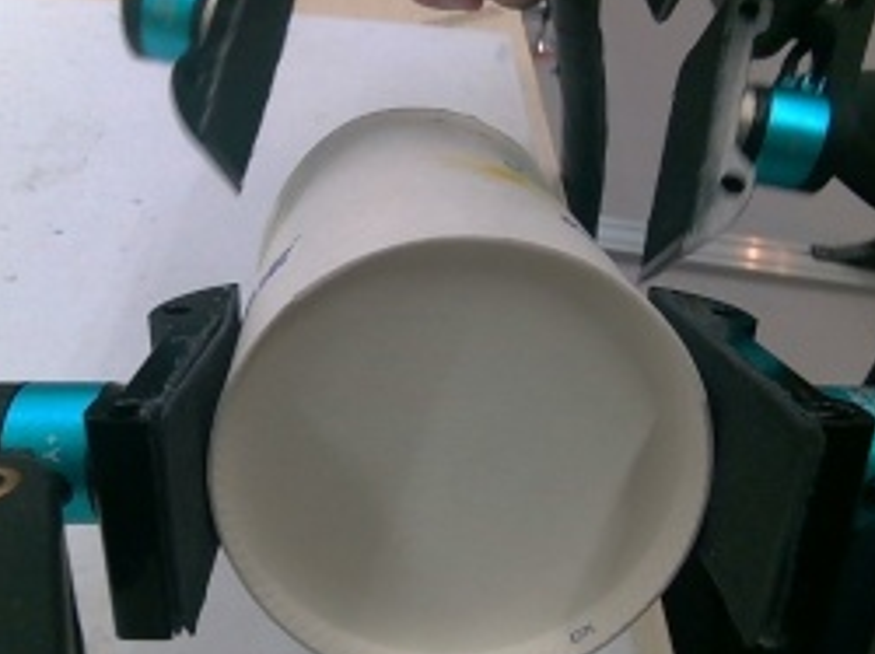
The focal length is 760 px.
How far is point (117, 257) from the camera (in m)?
0.284
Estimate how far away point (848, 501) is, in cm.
6.9
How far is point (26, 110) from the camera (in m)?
0.345
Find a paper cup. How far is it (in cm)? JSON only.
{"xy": [460, 449], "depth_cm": 8.1}
